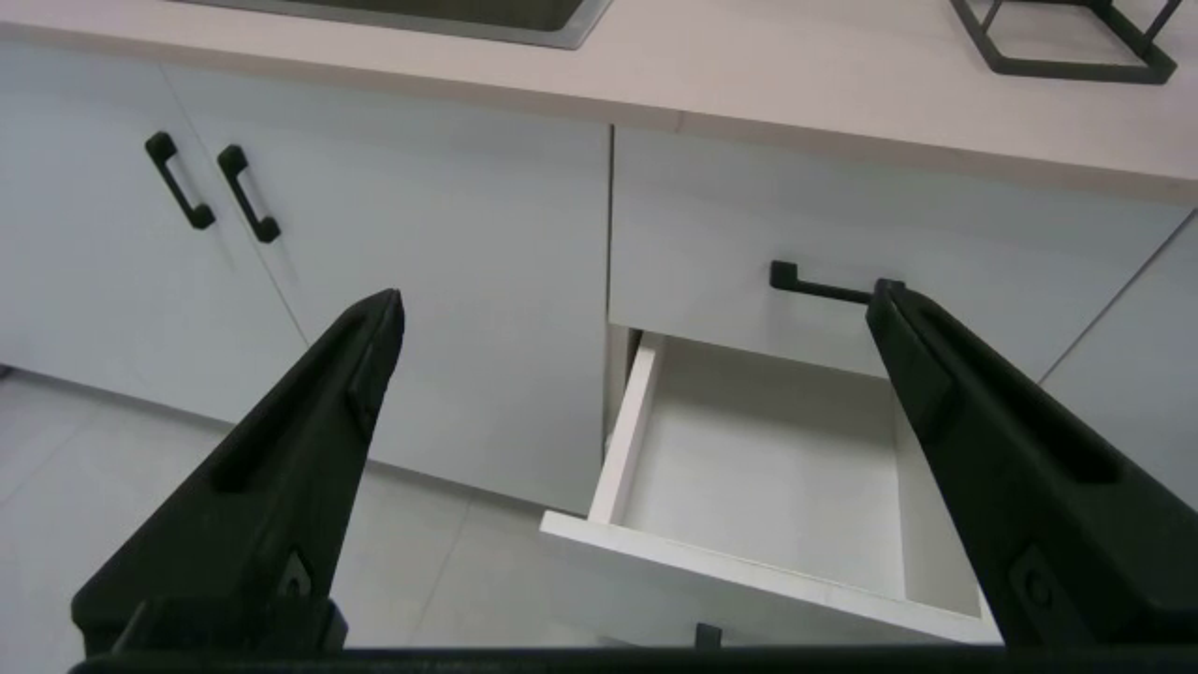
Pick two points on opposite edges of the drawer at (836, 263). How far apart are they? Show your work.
Actual size ≈ 37.4 cm
Opposite edges: (612, 231), (1106, 302)
Size in pixels = √((1106 - 612)² + (302 - 231)²) = 499 px
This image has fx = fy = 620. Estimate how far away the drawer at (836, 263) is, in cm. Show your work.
Distance from the camera = focal length · actual size / size in pixels = 620 · 37.4 / 499 = 46.5 cm
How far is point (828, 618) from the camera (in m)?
0.445
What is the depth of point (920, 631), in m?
0.414
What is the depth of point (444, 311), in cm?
64.9
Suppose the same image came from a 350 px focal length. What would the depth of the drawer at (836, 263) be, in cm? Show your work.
Distance from the camera = focal length · actual size / size in pixels = 350 · 37.4 / 499 = 26.2 cm
